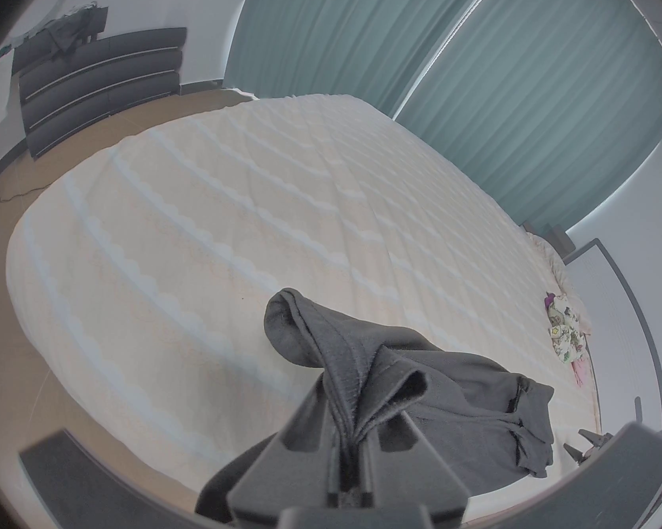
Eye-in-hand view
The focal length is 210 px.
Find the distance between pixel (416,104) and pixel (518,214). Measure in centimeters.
124
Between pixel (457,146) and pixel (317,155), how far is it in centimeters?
141
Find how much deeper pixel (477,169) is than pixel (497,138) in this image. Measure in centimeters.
22
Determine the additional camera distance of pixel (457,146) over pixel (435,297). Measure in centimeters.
91
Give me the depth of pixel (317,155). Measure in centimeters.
38
